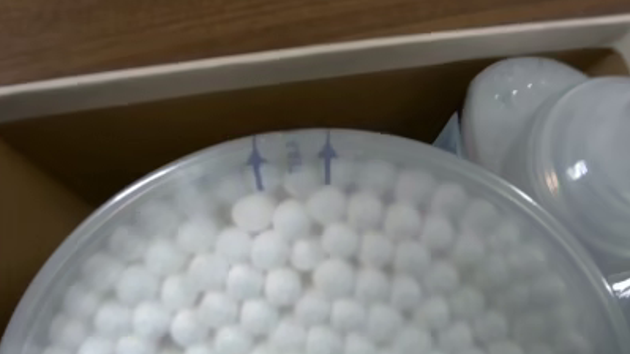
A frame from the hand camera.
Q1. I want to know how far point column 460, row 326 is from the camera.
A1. 7.0cm

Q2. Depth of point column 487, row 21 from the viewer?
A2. 26.3cm

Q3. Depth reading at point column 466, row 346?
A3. 7.0cm

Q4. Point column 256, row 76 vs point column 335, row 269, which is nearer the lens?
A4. point column 335, row 269

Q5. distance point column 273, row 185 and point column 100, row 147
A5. 9.8cm

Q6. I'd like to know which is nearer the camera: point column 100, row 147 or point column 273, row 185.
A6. point column 273, row 185

